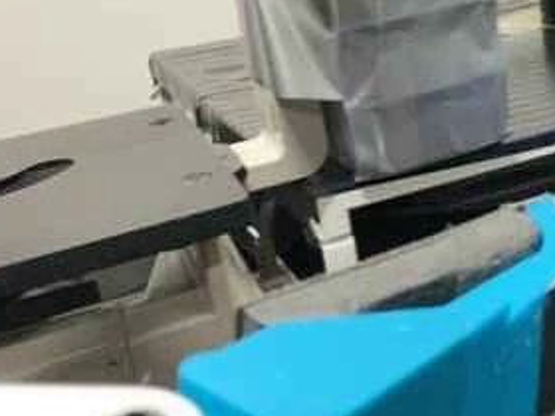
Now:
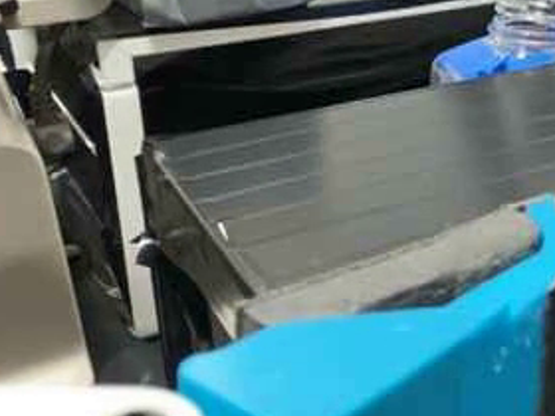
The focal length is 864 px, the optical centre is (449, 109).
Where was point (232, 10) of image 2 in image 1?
[435, 155]
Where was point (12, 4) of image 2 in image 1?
[242, 171]
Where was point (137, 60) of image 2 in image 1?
[352, 212]
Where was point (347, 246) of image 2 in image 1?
out of view
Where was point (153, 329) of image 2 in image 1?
out of view
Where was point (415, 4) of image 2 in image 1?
out of view
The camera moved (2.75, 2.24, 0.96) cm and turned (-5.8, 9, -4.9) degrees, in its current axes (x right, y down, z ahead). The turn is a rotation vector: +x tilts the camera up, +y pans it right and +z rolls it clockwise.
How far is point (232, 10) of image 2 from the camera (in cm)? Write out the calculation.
Match in image 1: (435, 155)
Lens distortion: small
Without the rotation = (435, 155) rotated by (5.8, -9, 4.9) degrees = (298, 60)
Disparity in x = 298 − 232 = 66 px
Pixels from centre = 298 − 449 = -151 px
Depth = (focal length × move right − pixels from centre × move ahead) / disparity = (864 × 2.75 − (-151) × 0.96) / 66 = (2376 − (-144.96)) / 66 = 2520.96 / 66 = 38.2 cm
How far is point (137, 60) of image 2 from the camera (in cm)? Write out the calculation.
Match in image 1: (352, 212)
Lens distortion: small
Without the rotation = (352, 212) rotated by (5.8, -9, 4.9) degrees = (207, 111)
Disparity in x = 207 − 137 = 70 px
Pixels from centre = 207 − 449 = -242 px
Depth = (focal length × move right − pixels from centre × move ahead) / disparity = (864 × 2.75 − (-242) × 0.96) / 70 = (2376 − (-232.32)) / 70 = 2608.32 / 70 = 37.3 cm
